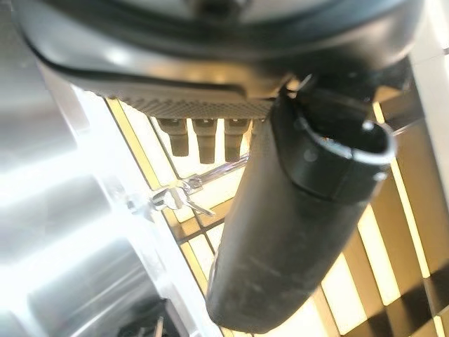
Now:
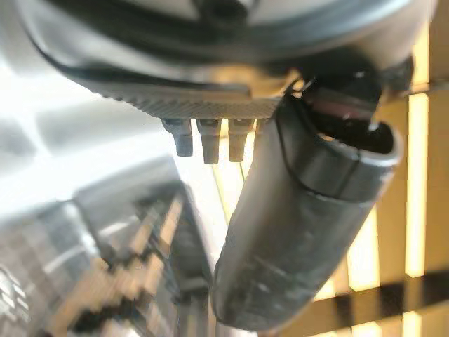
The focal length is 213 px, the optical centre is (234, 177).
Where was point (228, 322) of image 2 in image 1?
on the gripper
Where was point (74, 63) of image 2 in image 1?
on the gripper
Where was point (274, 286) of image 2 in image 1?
on the gripper
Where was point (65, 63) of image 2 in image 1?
on the gripper
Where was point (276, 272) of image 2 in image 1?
on the gripper
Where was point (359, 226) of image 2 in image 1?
on the gripper
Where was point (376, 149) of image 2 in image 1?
on the gripper
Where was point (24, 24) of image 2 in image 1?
on the gripper
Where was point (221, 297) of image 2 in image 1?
on the gripper
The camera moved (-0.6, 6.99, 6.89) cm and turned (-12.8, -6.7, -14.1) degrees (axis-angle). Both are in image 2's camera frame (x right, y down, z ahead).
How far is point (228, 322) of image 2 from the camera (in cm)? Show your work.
Match in image 1: it moves with the camera, so can't triangulate
Depth ≈ 9.2 cm
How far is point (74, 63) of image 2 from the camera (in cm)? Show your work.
Match in image 1: it moves with the camera, so can't triangulate
Depth ≈ 5.2 cm
